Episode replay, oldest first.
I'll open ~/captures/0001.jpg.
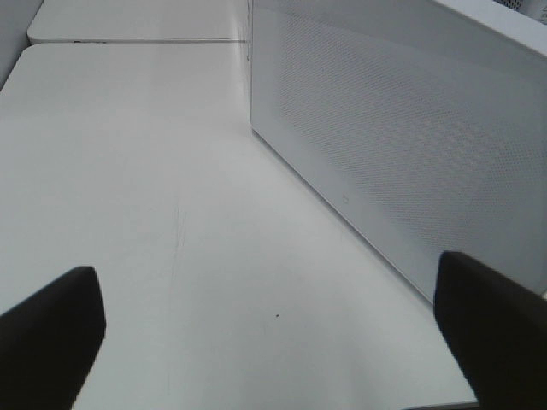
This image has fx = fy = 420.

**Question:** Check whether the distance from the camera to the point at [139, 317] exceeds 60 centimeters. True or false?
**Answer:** False

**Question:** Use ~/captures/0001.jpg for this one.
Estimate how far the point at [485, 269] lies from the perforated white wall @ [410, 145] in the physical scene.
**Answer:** 24.0 centimeters

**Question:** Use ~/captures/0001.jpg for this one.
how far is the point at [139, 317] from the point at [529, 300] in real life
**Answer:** 36.3 centimeters

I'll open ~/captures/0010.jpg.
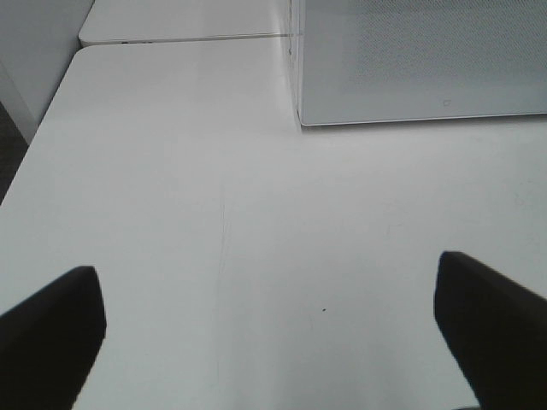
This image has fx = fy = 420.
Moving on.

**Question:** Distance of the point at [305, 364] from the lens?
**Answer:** 34.5 centimeters

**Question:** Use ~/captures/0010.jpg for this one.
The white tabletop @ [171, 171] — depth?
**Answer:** 49.7 centimeters

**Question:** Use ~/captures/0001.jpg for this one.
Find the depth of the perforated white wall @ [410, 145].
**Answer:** 33.3 centimeters

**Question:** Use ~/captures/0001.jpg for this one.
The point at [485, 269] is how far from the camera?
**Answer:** 10.6 centimeters

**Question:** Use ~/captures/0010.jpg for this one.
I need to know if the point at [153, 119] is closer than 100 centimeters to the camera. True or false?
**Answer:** True

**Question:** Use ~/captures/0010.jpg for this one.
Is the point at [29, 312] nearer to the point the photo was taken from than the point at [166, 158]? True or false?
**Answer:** True

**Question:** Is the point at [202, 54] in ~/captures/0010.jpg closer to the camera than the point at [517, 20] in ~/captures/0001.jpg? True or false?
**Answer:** False

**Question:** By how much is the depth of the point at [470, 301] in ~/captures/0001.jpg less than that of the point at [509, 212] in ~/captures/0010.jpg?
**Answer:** 33.2 centimeters

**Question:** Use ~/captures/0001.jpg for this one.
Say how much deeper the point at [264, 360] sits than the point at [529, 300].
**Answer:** 28.3 centimeters

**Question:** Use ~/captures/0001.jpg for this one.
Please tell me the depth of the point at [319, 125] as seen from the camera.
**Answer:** 42.4 centimeters

